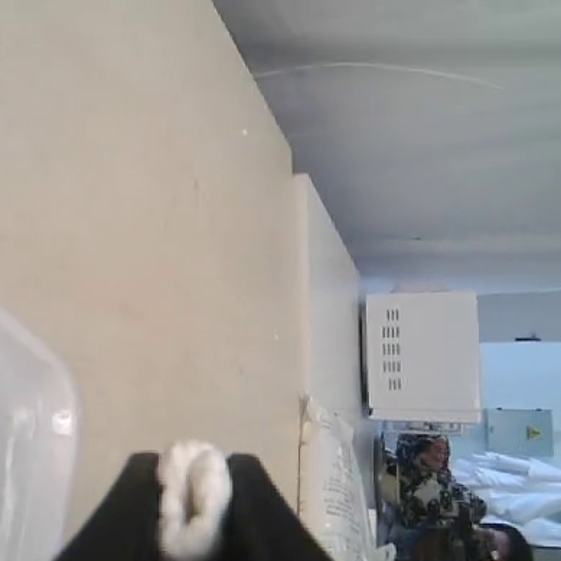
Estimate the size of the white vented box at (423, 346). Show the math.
Real size ≈ 28.2 cm
Opposite edges: (423, 293), (423, 420)
Apparent size = 420 - 293 = 127 px
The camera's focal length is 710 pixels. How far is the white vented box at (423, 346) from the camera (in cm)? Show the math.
Depth = focal length · real size / apparent size = 710 · 28.2 / 127 = 157.7 cm
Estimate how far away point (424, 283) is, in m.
2.09
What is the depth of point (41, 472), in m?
0.29
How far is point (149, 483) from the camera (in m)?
0.10
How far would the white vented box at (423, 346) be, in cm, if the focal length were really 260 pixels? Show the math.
Depth = focal length · real size / apparent size = 260 · 28.2 / 127 = 57.7 cm
